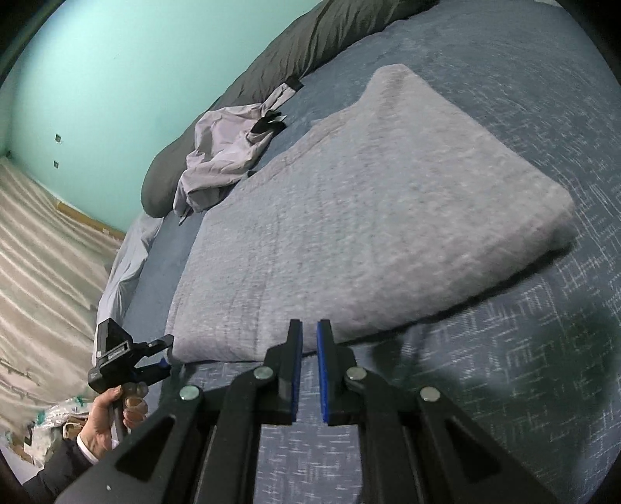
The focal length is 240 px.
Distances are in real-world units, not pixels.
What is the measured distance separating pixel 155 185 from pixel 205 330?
1.039 meters

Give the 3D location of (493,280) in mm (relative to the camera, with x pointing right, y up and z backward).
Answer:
(93, -8, -95)

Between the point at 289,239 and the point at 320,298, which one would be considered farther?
the point at 289,239

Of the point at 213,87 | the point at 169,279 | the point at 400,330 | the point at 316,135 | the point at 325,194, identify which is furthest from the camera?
the point at 213,87

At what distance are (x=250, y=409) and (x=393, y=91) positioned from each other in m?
0.308

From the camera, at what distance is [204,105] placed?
0.865 metres

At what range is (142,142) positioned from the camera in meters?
0.954

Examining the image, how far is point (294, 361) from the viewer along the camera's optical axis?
3.60 inches

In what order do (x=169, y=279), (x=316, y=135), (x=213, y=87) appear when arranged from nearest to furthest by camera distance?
(x=316, y=135) < (x=169, y=279) < (x=213, y=87)

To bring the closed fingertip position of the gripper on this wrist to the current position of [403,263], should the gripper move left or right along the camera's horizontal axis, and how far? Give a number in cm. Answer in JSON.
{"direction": "right", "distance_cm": 4.7}

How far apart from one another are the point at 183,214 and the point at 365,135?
28.90 inches

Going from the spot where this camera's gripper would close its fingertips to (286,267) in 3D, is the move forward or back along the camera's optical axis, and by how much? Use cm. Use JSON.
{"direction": "forward", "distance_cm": 8.4}

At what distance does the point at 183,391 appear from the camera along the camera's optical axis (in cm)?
6.7

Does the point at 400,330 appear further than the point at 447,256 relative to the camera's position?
Yes

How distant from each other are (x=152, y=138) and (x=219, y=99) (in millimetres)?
510

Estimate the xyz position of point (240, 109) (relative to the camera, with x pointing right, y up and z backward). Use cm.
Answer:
(-22.4, 49.2, -61.6)

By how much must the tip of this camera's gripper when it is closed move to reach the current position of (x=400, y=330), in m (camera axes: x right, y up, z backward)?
(0.055, -0.004, -0.009)

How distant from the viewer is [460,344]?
0.356ft

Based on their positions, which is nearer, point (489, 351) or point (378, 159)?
point (489, 351)

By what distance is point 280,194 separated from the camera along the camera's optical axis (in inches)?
11.93

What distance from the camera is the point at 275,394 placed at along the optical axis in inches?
2.99

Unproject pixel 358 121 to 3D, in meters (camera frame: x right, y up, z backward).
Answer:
(0.058, 0.174, -0.247)

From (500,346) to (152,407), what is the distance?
535 millimetres

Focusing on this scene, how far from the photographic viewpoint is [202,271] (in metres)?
0.342

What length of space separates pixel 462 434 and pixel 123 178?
175.2 centimetres

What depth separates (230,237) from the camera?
0.338 metres

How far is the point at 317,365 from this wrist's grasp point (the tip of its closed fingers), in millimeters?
53
